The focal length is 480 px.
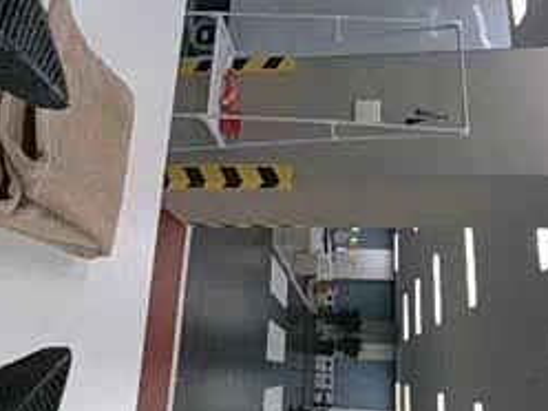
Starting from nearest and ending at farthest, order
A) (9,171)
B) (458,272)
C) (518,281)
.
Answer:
(9,171) < (518,281) < (458,272)

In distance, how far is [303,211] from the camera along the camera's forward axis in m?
2.779

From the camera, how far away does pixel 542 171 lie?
2157 millimetres

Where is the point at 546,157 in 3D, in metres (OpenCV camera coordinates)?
(1.212, -0.209, 2.171)

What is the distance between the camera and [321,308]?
45.836 feet

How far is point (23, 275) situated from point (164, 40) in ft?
1.457

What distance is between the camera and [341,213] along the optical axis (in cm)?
277.2

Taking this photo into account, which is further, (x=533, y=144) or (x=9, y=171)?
(x=533, y=144)

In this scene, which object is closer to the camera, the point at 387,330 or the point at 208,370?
the point at 208,370

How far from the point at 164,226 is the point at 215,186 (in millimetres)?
604

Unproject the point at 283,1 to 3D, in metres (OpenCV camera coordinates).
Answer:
(0.052, -1.121, 2.680)

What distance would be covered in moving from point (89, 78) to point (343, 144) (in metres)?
1.986

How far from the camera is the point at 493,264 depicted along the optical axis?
542.5 centimetres

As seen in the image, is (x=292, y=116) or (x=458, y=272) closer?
(x=292, y=116)

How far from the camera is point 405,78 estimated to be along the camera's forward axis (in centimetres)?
242.7

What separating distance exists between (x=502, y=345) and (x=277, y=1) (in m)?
4.262

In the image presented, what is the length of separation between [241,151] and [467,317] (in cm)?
528.4

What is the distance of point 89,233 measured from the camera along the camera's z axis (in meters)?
0.427

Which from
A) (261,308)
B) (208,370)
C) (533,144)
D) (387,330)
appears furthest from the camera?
(387,330)

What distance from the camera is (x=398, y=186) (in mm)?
2373

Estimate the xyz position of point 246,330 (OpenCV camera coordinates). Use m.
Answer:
(-0.304, 1.361, 5.162)

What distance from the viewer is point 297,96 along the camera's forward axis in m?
2.495

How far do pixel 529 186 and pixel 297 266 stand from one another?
248.73 inches
